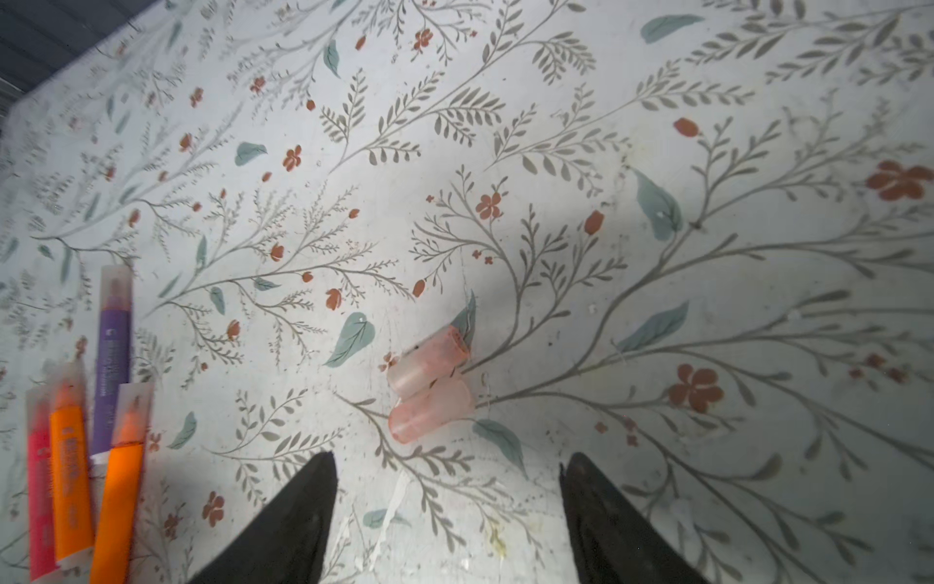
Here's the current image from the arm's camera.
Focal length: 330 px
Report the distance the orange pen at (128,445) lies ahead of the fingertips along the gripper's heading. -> approx. 77 mm
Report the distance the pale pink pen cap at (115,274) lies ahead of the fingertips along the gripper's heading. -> approx. 162 mm
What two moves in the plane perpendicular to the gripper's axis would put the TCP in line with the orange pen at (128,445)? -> left: 205 mm; down: 86 mm
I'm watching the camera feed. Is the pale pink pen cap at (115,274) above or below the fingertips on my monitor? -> above
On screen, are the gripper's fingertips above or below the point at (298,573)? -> above
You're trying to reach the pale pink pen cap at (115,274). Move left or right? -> left
